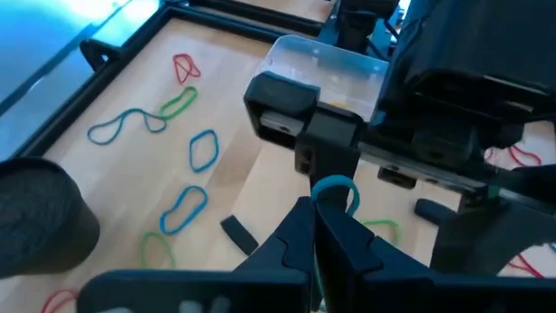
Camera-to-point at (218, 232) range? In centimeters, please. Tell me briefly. The camera is 36.8 centimetres from the point at (218, 232).
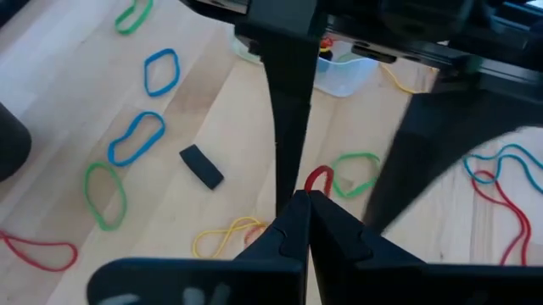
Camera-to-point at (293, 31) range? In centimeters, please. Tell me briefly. The camera is 9.2 centimetres from the point at (293, 31).
